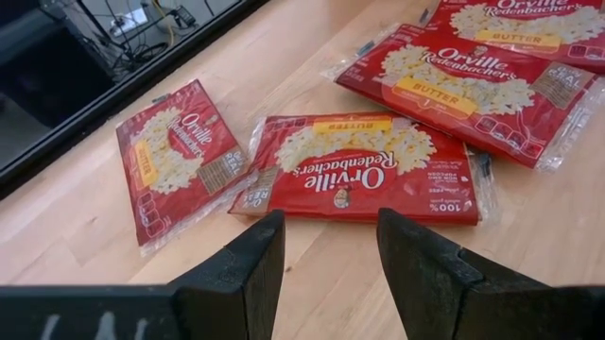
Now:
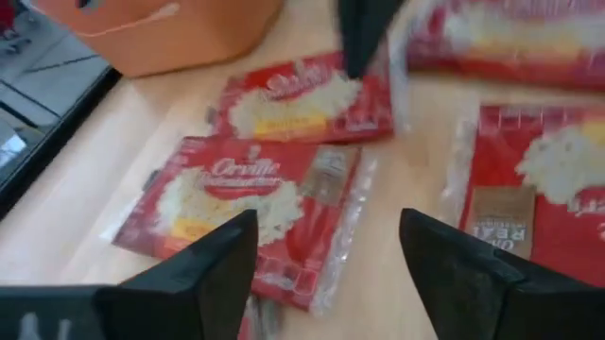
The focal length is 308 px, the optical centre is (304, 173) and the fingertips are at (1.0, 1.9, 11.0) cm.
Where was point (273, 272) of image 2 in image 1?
[502, 133]
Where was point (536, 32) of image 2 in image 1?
out of view
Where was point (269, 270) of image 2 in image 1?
[500, 131]
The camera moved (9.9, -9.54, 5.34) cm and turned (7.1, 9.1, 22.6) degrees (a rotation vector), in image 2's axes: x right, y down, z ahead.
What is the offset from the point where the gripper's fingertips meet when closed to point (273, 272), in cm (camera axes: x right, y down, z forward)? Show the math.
In image 1: (502, 133)
Lens distortion: small
Without the rotation = (502, 133) rotated by (-7.1, -9.1, -22.6) degrees = (417, 115)
Disparity in y = 115 - 272 = -157 px
Pixels from centre = 115 - 173 = -58 px
Depth = (focal length · move down - pixels from centre · move ahead) / disparity = (308 · (-9.54) - (-58) · 5.34) / (-157) = (-2938.32 - (-309.72)) / (-157) = -2628.6 / (-157) = 16.7 cm
Right of the camera = (x - centre x) · depth / focal length = (273 - 304) · 16.7 / 308 = -1.7 cm
Down from the camera = (y - centre y) · depth / focal length = (272 - 173) · 16.7 / 308 = 5.4 cm
From the fingertips = (right, down, depth) - fingertips = (-1.7, 5.4, 16.7) - (1.0, 1.9, 11.0) = (-2.7, 3.5, 5.7) cm
If I closed now, would that point be between the fingertips? no
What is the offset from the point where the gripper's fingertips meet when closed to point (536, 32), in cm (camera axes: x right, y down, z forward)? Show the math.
In image 1: out of view, so can't triangulate
Estimated depth ≈ 20.4 cm
Right of the camera ≈ 15.6 cm
Down from the camera ≈ -9.5 cm
From the fingertips = (right, down, depth) - fingertips = (15.6, -9.5, 20.4) - (1.0, 1.9, 11.0) = (14.6, -11.4, 9.4) cm
If I closed now, would that point be between the fingertips? no
